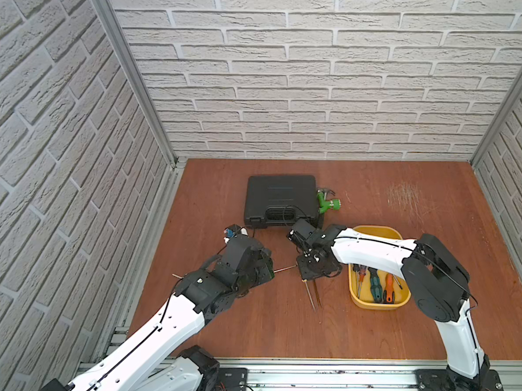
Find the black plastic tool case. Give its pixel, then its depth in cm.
(273, 201), 102.3 cm
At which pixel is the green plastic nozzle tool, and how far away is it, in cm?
(334, 204), 106.3 cm
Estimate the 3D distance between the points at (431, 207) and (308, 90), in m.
0.578
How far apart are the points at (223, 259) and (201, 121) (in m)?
0.701
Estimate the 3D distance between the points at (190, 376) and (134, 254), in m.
0.550
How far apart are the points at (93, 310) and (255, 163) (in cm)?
67.6
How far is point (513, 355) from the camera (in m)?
0.805
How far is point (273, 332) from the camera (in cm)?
84.1
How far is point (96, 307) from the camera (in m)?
0.844
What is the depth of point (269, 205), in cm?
102.2
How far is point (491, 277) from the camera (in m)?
0.942
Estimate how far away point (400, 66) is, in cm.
97.6
